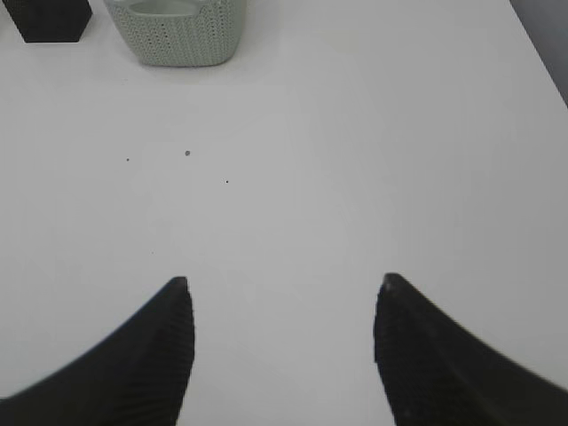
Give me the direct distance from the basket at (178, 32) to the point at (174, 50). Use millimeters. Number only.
28
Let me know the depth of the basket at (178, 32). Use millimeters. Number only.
485
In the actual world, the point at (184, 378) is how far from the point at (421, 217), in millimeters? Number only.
324
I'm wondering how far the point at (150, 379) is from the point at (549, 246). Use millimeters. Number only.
385
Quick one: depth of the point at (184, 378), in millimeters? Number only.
109
